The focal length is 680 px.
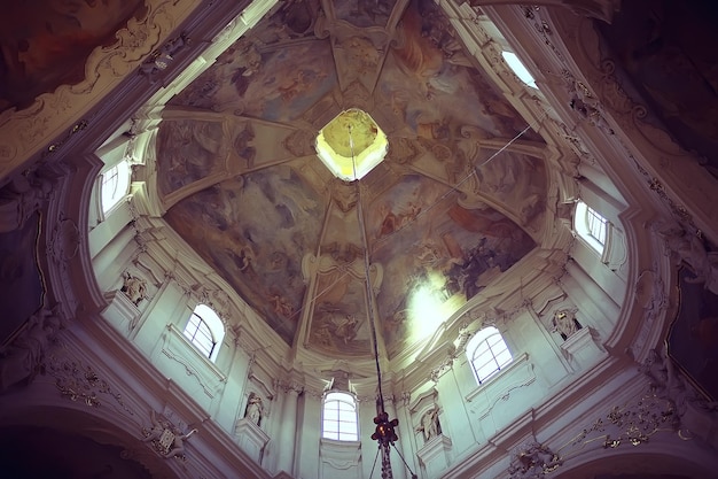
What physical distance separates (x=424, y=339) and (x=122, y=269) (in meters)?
7.35

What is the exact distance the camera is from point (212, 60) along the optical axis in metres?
13.6

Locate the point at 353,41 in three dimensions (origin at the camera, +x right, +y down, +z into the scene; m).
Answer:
(-0.13, -5.14, 17.67)

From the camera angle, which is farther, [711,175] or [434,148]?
[434,148]

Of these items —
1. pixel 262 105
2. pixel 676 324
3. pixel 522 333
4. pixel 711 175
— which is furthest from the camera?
pixel 262 105

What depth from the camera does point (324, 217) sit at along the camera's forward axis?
19891mm

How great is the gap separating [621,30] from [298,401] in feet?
33.9

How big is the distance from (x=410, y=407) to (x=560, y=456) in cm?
470

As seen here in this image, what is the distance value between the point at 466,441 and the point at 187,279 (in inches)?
278

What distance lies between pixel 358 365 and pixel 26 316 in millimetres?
8783

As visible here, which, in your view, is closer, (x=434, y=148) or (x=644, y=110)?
(x=644, y=110)

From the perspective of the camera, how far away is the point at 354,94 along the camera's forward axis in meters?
19.1

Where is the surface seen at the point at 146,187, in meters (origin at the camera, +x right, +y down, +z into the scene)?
(-4.76, -1.16, 15.19)

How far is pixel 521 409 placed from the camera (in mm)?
12547

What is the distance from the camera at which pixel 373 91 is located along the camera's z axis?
18.9m

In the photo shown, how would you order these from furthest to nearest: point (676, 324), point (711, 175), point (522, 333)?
point (522, 333)
point (676, 324)
point (711, 175)

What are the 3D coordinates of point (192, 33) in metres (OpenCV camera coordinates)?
(-2.32, -2.85, 9.43)

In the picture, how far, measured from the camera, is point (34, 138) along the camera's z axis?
8.29m

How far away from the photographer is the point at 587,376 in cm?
1180

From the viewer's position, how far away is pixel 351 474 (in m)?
13.5

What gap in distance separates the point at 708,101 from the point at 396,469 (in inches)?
347

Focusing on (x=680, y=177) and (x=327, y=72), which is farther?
(x=327, y=72)

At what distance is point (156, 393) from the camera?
11.5 metres
